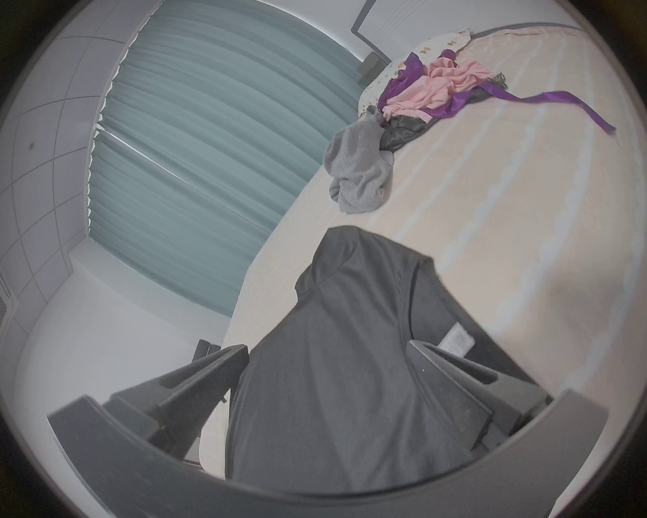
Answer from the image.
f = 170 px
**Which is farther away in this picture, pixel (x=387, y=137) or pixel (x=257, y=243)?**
Pixel (x=257, y=243)

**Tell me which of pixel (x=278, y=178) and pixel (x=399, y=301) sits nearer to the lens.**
Pixel (x=399, y=301)

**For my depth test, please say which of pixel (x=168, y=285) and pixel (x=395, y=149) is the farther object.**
Pixel (x=168, y=285)

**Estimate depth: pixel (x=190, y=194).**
1.45 m

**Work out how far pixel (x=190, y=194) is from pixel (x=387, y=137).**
1.90 m

